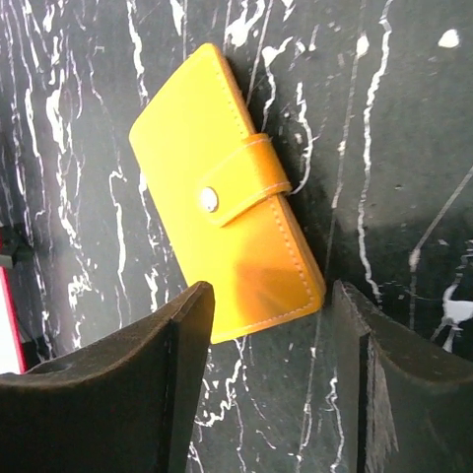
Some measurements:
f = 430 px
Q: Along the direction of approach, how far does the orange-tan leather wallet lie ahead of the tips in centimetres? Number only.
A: 3.3
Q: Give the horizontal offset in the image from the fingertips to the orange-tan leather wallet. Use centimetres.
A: 1.9 left
